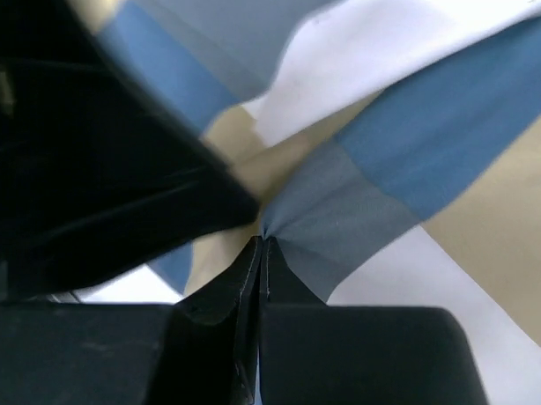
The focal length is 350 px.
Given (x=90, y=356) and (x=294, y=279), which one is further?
(x=294, y=279)

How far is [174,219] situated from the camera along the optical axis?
4.44 inches

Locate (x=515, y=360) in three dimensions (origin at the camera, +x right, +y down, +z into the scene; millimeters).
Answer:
(115, 74, 158)

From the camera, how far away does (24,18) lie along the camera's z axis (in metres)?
0.065

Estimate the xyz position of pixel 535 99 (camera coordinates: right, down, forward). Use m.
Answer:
(0.109, -0.042, 0.139)

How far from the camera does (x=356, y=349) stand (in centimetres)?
3.1

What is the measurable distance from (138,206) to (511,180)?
151 mm

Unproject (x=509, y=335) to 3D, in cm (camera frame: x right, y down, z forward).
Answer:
(11.1, 6.2, 15.8)

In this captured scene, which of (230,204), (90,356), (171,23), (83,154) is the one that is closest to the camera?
(90,356)

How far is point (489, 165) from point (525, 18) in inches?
2.27

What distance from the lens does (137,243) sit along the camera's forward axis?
10.5 cm

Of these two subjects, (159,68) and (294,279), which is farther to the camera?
(159,68)

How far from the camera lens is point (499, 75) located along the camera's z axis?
13.7cm

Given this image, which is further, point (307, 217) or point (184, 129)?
point (307, 217)

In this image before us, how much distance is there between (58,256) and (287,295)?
0.059 meters

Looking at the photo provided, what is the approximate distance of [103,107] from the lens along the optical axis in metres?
0.084

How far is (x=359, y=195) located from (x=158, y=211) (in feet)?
0.307

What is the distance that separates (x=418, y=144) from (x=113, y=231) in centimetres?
12.6

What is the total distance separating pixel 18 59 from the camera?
0.226ft

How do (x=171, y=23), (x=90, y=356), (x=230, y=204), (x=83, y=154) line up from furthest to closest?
(x=171, y=23)
(x=230, y=204)
(x=83, y=154)
(x=90, y=356)

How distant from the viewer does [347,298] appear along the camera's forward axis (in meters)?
0.175

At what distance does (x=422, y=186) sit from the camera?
0.514 ft

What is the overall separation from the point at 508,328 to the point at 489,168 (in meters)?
0.076
